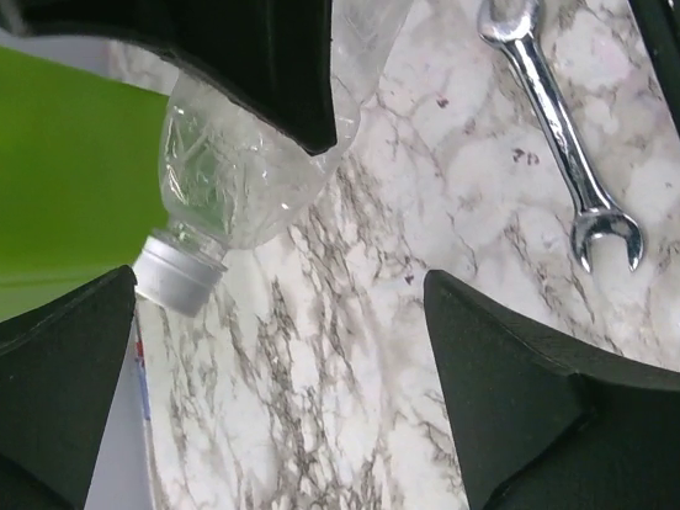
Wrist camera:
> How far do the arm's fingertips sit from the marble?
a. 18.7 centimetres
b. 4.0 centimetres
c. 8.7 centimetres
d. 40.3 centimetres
d. 40.3 centimetres
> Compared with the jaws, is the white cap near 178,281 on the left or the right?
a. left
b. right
a. left
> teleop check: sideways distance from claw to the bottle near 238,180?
left by 1.7 centimetres
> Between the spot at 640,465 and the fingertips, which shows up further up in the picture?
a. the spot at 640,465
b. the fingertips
b. the fingertips
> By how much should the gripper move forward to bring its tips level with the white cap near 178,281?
1.3 centimetres
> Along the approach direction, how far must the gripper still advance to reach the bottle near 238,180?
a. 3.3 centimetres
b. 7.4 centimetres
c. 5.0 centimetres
c. 5.0 centimetres
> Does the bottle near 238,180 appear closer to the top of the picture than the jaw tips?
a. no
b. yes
b. yes
